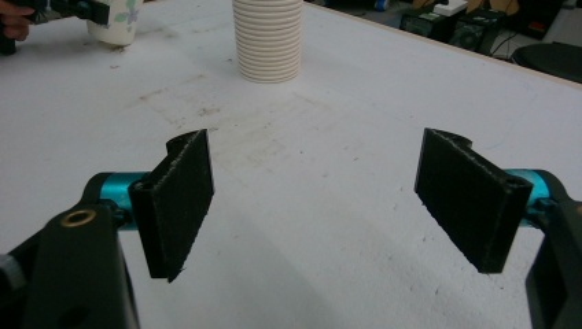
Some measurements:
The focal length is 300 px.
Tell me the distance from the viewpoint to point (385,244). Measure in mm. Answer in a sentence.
Point (385,244) appears at a camera distance of 182 millimetres.

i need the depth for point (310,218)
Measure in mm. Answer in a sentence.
By my estimate, point (310,218) is 195 millimetres from the camera.

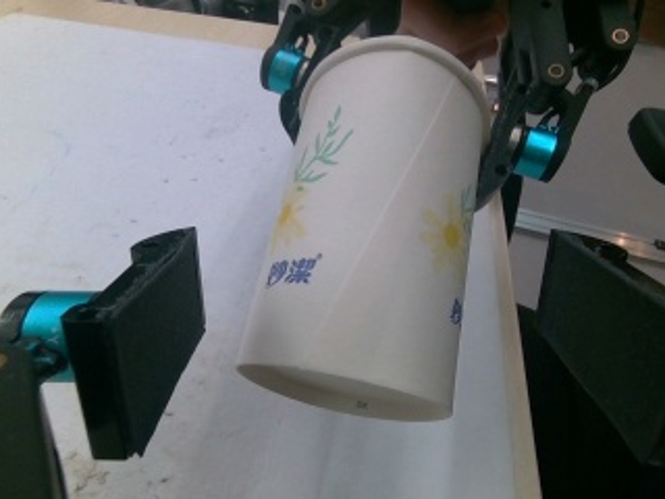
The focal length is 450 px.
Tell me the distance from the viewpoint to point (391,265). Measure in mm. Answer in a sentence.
Point (391,265) appears at a camera distance of 86 millimetres.

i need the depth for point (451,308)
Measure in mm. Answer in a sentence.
By my estimate, point (451,308) is 93 millimetres from the camera.

